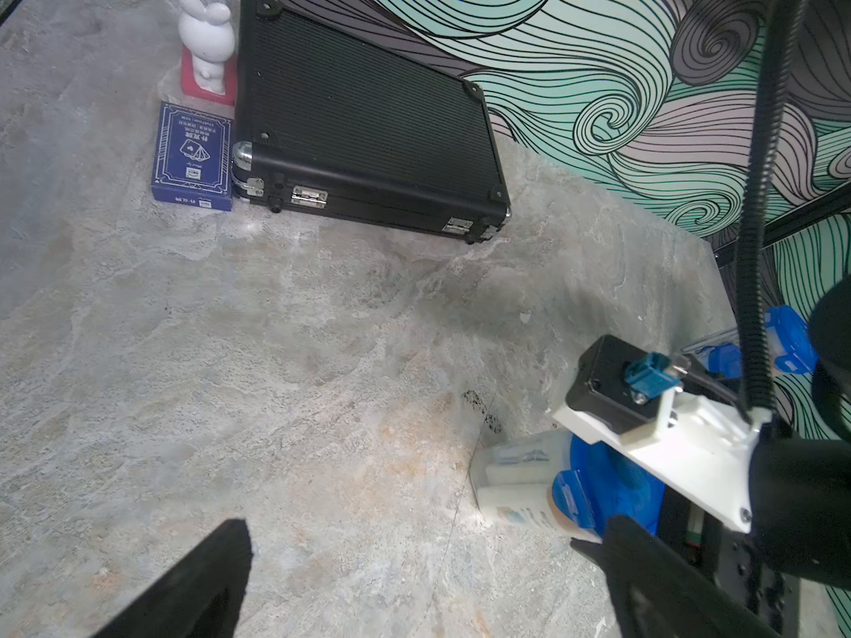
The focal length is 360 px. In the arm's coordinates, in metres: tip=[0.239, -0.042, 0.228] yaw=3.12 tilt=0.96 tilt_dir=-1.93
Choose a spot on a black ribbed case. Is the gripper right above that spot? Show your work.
Black ribbed case: at (363, 134)
Spot straight below the gripper: (302, 506)
Gap right in the picture ~ 0.009 m
Gap up in the picture ~ 0.316 m
Picture right, in the arm's axes = (cos(yaw), sin(yaw)) = (cos(3.12), sin(3.12)) = (-1.000, 0.022)
Picture up, in the arm's axes = (-sin(yaw), cos(yaw)) = (-0.022, -1.000)
Move = gap right * picture right + gap up * picture up = 0.009 * (-1.000, 0.022) + 0.316 * (-0.022, -1.000) = (-0.016, -0.316) m
Target = tip + move = (0.239, -0.042) + (-0.016, -0.316) = (0.223, -0.358) m
Distance to move = sqrt((-0.016)**2 + (-0.316)**2) = 0.316 m
Lined up (within 0.02 m)? 0.316 >= 0.02, so no
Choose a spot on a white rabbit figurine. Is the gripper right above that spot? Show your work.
White rabbit figurine: at (203, 25)
Spot straight below the gripper: (302, 506)
Gap right in the picture ~ -0.137 m
Gap up in the picture ~ 0.354 m
Picture right, in the arm's axes = (cos(yaw), sin(yaw)) = (cos(3.12), sin(3.12)) = (-1.000, 0.022)
Picture up, in the arm's axes = (-sin(yaw), cos(yaw)) = (-0.022, -1.000)
Move = gap right * picture right + gap up * picture up = -0.137 * (-1.000, 0.022) + 0.354 * (-0.022, -1.000) = (0.129, -0.357) m
Target = tip + move = (0.239, -0.042) + (0.129, -0.357) = (0.368, -0.399) m
Distance to move = sqrt(0.129**2 + (-0.357)**2) = 0.380 m
Lined up (within 0.02 m)? 0.380 >= 0.02, so no
